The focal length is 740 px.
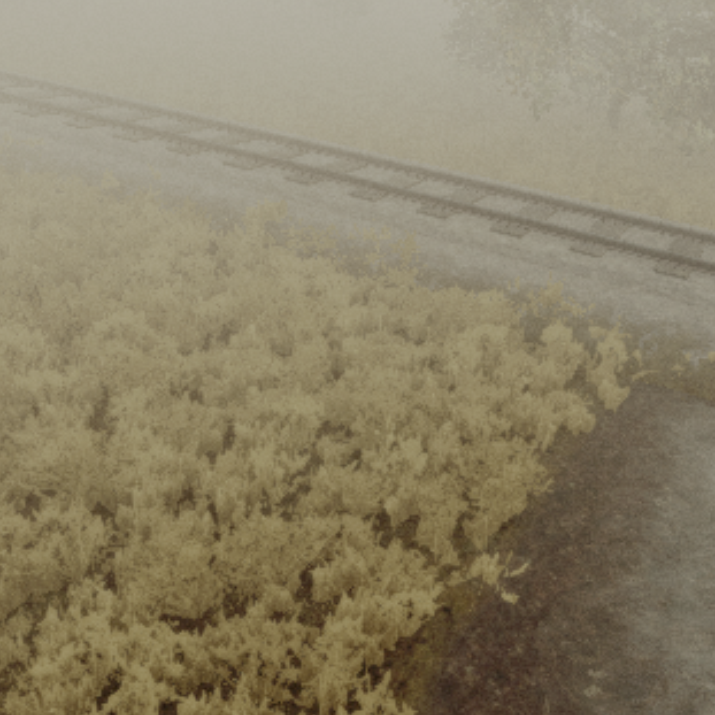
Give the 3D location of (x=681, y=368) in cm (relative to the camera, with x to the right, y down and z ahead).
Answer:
(423, 16, 906)

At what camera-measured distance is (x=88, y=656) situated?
18.1ft

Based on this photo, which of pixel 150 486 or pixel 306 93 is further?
pixel 306 93

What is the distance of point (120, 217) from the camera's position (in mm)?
12915

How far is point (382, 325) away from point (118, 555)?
488cm

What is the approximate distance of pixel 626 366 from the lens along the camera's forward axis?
9471mm

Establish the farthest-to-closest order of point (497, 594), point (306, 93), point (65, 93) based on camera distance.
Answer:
point (306, 93), point (65, 93), point (497, 594)

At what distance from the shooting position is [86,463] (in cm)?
694

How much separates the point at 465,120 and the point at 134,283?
44.5ft

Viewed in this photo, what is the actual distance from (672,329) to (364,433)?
4.76 metres

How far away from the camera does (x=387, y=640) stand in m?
5.73

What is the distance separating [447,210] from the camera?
1276 cm

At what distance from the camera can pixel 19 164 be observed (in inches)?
591

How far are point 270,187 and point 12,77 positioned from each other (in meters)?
9.90

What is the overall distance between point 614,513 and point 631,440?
4.45 ft

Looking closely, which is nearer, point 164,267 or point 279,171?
point 164,267

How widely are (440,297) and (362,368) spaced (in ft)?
5.78

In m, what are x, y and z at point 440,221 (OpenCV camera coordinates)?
(1.44, -2.34, 12.39)

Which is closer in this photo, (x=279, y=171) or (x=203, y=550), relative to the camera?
(x=203, y=550)

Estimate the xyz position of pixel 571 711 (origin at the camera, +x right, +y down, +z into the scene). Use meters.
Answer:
(1.56, 2.52, 5.33)

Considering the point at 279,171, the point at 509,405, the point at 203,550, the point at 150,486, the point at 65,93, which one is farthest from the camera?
the point at 65,93

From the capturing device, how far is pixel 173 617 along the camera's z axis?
6.12m

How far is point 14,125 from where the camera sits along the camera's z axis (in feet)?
54.3
